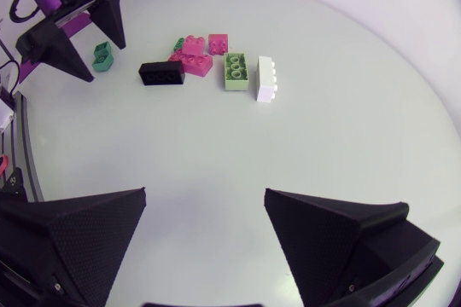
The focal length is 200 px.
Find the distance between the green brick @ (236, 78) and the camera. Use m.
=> Looks like 0.246 m.
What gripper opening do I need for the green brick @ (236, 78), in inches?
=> Something like 1.2 in.
